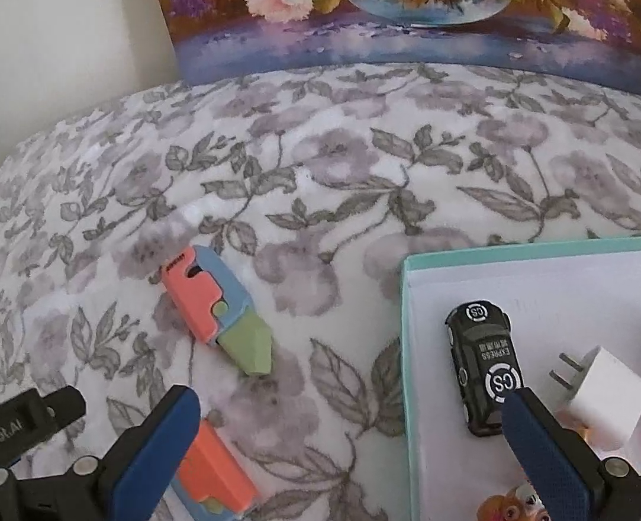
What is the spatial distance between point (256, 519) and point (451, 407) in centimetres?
12.3

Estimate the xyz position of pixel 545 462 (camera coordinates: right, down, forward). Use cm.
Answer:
(5.6, 5.0, 6.8)

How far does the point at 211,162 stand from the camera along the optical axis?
31.9 centimetres

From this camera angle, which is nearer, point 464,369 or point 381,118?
point 464,369

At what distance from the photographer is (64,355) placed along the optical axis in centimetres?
23.9

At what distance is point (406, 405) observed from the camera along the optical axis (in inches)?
5.95

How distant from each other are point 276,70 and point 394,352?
0.356 meters

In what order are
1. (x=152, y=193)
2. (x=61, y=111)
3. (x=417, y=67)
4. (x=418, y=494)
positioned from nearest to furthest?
(x=418, y=494) → (x=152, y=193) → (x=417, y=67) → (x=61, y=111)

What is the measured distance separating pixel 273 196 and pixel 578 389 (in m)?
0.240

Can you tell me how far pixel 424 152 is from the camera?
0.273m

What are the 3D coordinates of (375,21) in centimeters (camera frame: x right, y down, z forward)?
(5.4, -26.0, 32.9)

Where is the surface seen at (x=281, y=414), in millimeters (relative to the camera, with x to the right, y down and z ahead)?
(-23, 85, 190)

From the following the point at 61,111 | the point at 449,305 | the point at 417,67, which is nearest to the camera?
the point at 449,305

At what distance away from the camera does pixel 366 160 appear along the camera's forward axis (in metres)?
0.279

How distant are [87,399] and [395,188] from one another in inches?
10.96

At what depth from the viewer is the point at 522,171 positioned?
0.247m

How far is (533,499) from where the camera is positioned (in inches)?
3.88

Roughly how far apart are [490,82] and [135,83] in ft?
1.720

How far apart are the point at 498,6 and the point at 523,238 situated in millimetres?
265

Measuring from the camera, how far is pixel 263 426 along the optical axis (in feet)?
0.616

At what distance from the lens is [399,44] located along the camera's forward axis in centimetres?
34.4

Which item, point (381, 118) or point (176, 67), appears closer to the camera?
point (381, 118)

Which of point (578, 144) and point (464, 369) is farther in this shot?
point (578, 144)
